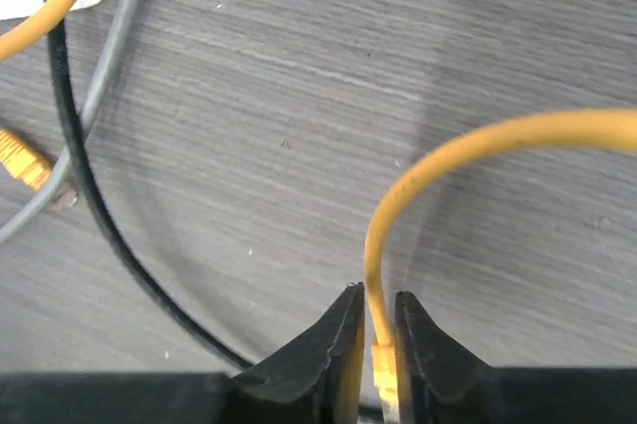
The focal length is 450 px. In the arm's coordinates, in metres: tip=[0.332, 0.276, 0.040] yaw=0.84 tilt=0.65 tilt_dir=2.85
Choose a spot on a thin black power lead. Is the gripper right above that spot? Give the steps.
Thin black power lead: pixel (59, 59)
Going straight down, the gripper lands at: (400, 269)
Gap right in the picture: about -0.130 m
Gap up in the picture: about 0.079 m
Picture right, in the arm's axes = (cos(yaw), sin(yaw)) = (cos(0.84), sin(0.84)) = (0.667, 0.745)
Picture up, in the arm's axes = (-sin(yaw), cos(yaw)) = (-0.745, 0.667)
Move = gap right * picture right + gap up * picture up = -0.130 * (0.667, 0.745) + 0.079 * (-0.745, 0.667) = (-0.146, -0.044) m
Target = tip + move = (0.332, 0.276) + (-0.146, -0.044) = (0.186, 0.232) m
Length of the move = sqrt((-0.146)^2 + (-0.044)^2) = 0.152 m
Lined up (within 0.02 m)? 0.152 >= 0.02, so no
